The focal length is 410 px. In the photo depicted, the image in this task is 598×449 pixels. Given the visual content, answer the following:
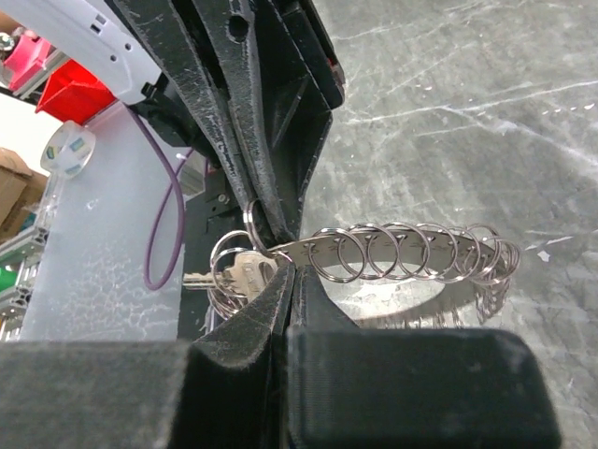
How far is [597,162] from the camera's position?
0.289m

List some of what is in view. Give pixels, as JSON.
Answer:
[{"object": "keyring", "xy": [406, 251]}, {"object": "yellow-headed key", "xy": [240, 274]}]

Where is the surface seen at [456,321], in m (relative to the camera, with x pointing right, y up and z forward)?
(0.119, -0.073, 0.300)

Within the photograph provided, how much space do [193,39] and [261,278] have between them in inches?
3.71

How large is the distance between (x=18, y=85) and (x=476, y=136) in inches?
55.55

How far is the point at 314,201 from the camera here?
1.418 ft

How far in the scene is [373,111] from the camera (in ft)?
1.430

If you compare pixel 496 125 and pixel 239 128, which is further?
pixel 496 125

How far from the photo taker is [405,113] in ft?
1.343

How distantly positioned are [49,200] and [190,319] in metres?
0.567

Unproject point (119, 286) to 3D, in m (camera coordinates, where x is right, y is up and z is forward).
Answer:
(-0.248, -0.086, 0.568)

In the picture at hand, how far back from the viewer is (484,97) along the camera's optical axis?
365mm

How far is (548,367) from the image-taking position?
258mm

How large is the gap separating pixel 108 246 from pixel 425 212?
1.604 feet

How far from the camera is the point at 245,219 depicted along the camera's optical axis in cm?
15.1

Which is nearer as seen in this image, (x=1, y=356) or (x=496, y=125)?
(x=1, y=356)

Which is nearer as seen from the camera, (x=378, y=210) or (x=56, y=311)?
(x=378, y=210)

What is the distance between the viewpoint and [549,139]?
12.45 inches
